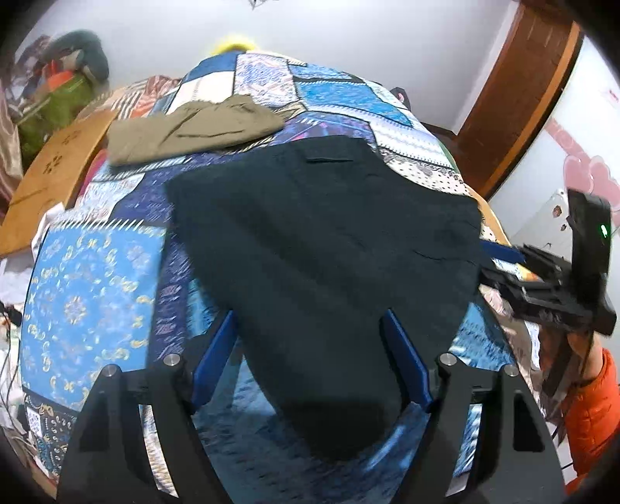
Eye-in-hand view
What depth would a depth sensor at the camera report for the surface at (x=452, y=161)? 20.3 inches
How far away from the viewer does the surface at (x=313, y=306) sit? 4.9 inches
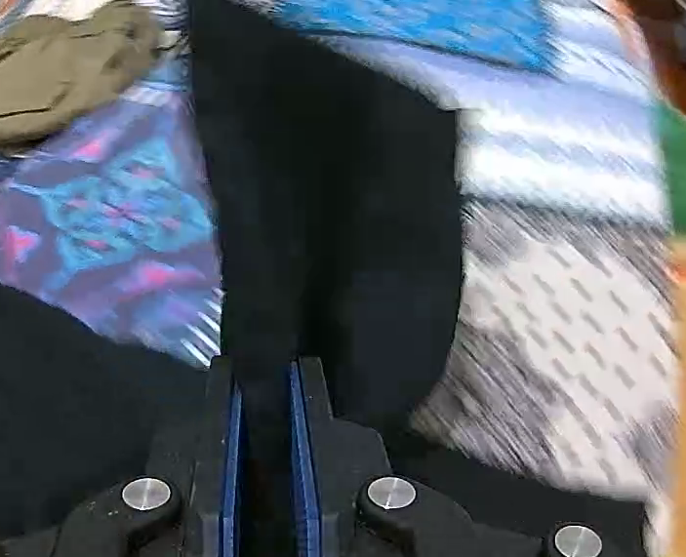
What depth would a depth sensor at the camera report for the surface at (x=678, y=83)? 51.5 inches
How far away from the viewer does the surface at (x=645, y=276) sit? 13.1 inches
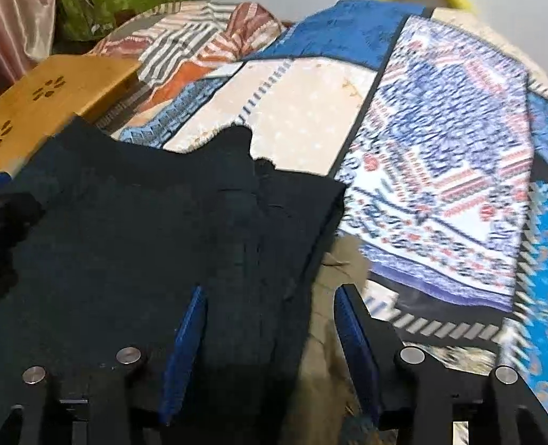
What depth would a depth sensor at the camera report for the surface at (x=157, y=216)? 7.3 inches
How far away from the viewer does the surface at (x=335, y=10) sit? 15.4 inches
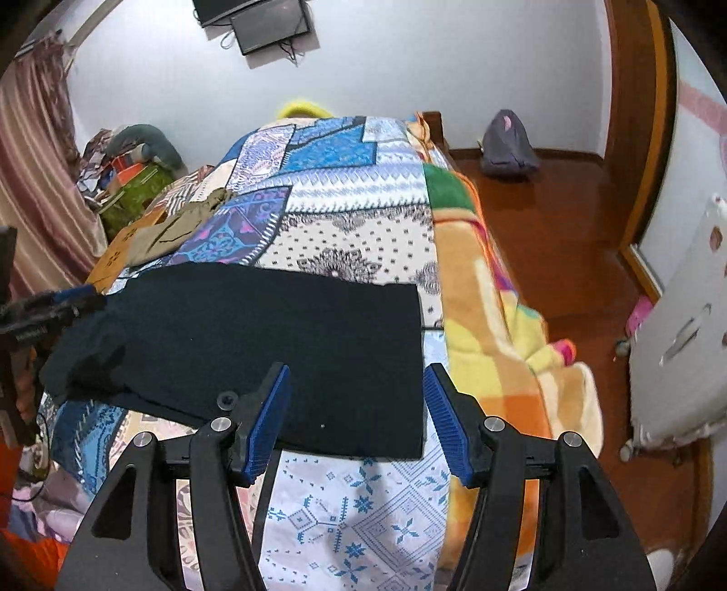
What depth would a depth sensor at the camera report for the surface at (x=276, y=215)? 16.9 inches
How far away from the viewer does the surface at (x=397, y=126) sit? 22.5 inches
